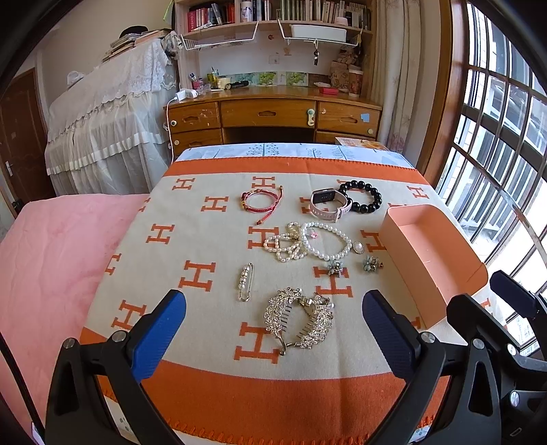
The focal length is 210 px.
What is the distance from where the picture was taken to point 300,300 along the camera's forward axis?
0.746ft

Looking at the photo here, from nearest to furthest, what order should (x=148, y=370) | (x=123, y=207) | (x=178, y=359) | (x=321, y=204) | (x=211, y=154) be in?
(x=148, y=370) < (x=178, y=359) < (x=321, y=204) < (x=211, y=154) < (x=123, y=207)

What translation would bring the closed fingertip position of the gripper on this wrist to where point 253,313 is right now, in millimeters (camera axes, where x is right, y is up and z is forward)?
(-21, -56, 93)

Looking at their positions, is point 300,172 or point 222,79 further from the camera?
point 222,79

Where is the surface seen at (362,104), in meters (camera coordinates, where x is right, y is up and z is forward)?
(0.449, 0.632, 0.834)

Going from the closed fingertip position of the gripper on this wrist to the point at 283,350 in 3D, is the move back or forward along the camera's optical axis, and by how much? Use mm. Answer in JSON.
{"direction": "forward", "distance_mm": 61}

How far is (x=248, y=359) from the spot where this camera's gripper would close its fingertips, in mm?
113

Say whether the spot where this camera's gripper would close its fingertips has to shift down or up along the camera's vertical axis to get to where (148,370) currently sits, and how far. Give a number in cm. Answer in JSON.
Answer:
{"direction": "down", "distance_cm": 2.2}

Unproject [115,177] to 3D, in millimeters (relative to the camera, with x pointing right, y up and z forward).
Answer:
(-1098, 382, 1132)

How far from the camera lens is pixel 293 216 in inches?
13.22

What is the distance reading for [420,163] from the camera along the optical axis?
77.5 cm

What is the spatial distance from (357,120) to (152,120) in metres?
1.16

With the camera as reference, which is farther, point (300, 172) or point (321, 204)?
point (300, 172)

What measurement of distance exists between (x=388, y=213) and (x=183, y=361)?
321 millimetres

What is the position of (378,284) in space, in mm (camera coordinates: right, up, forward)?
(137, -67, 242)

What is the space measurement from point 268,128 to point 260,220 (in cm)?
89.6

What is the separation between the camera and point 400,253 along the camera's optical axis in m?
0.25

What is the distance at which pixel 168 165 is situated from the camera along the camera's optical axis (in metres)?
1.20

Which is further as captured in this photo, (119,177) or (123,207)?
(119,177)

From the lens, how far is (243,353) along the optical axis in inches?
7.52

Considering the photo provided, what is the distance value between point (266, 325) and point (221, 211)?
0.688 ft

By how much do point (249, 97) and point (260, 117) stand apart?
12.2 centimetres

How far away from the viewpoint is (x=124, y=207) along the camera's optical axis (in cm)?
58.5

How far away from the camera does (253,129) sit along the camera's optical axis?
1.05 m

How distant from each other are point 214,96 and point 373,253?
111.7 cm

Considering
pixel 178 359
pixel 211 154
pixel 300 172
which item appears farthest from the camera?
pixel 211 154

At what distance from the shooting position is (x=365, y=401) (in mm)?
144
